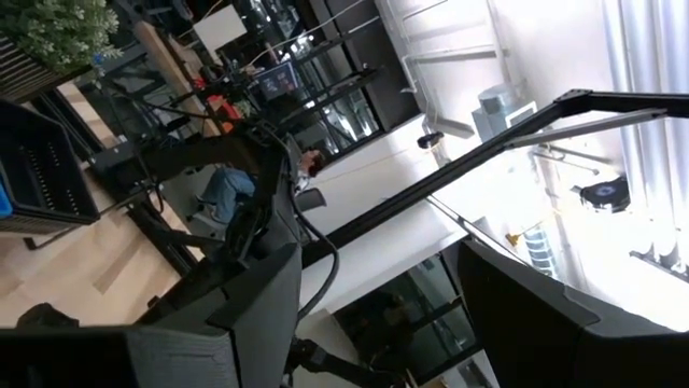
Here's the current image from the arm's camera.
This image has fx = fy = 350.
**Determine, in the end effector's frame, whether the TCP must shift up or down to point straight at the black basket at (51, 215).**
down

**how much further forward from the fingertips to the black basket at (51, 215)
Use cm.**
25.4

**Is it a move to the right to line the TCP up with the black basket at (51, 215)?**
No.

